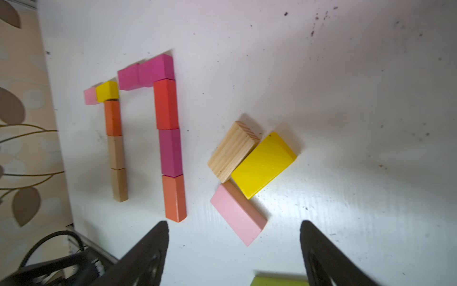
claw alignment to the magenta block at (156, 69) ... left 10.0cm, up 7.2cm
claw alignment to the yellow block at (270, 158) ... right 3.4cm, up 1.1cm
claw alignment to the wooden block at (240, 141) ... right 0.8cm, up 1.7cm
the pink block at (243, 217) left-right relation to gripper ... right
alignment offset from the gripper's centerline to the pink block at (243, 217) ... right 1.2cm, down 5.2cm
